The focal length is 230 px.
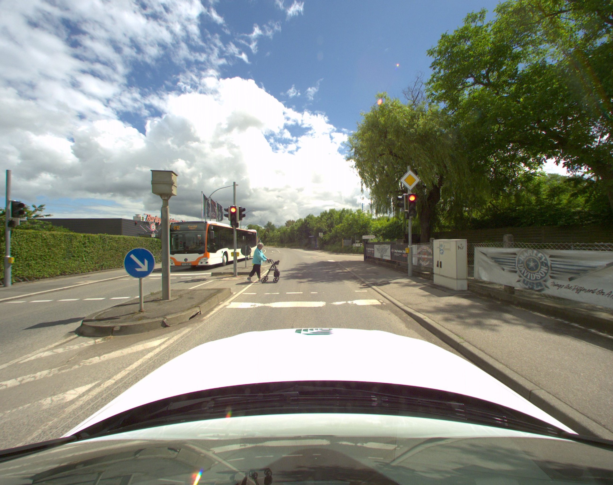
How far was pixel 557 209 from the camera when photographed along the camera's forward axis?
1268cm

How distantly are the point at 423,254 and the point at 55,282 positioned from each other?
15.0 m

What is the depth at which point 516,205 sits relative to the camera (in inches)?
654

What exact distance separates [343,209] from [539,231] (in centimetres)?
2913

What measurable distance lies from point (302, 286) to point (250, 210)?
175 ft

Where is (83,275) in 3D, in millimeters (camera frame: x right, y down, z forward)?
(-11443, 1695, 11533)

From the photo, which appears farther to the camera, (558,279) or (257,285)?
(257,285)

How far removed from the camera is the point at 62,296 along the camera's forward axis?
7142mm

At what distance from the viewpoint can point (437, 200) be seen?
18679 mm

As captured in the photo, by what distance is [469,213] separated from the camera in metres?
18.3

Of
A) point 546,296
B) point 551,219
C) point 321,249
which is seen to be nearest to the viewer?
point 546,296

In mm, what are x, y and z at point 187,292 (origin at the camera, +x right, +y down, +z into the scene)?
(-3440, 1410, 6416)

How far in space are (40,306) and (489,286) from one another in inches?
456

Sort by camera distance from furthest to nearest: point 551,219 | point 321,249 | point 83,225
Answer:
1. point 321,249
2. point 83,225
3. point 551,219

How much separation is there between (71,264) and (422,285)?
605 inches

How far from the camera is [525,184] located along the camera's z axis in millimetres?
17619

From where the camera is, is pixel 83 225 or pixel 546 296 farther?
pixel 83 225

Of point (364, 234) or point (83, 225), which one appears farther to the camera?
point (364, 234)

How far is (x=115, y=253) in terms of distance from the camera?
1358 cm

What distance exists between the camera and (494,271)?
5.33 metres

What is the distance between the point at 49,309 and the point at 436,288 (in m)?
10.1

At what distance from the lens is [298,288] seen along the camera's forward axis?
303 inches

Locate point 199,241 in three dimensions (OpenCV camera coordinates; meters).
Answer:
(-7.92, 0.06, 16.35)
